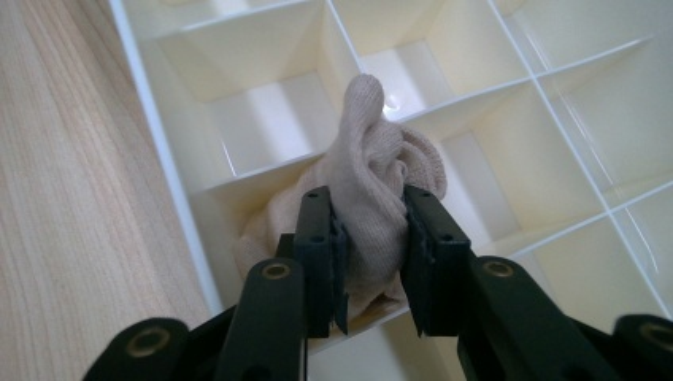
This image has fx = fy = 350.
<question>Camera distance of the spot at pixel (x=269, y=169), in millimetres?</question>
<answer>110mm</answer>
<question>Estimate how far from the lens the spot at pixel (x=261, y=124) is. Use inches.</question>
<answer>6.5in</answer>
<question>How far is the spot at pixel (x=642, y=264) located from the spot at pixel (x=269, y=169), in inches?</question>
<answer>7.3in</answer>
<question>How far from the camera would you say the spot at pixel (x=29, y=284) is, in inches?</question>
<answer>5.5in</answer>
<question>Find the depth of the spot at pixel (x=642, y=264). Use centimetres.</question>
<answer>16.8cm</answer>
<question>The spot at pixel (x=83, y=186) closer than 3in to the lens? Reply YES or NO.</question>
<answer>NO</answer>
